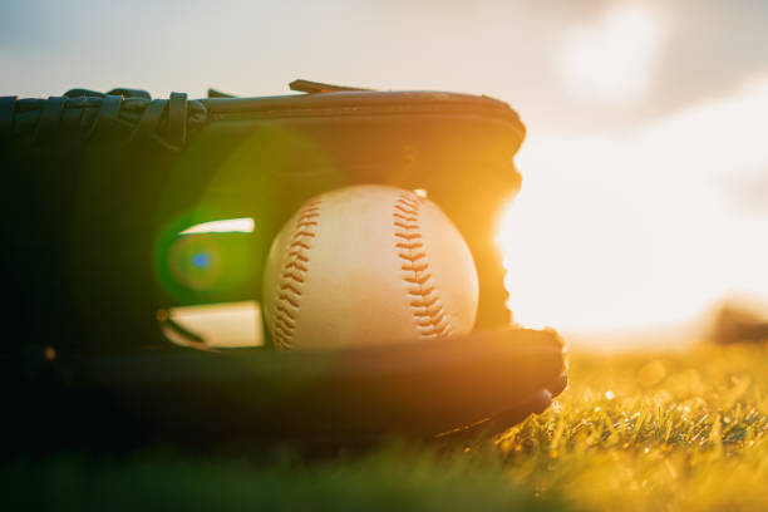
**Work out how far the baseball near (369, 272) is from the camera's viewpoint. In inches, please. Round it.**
Looks like 9 inches.

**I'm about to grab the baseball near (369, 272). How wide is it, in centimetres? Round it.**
Best guess: 7 centimetres.

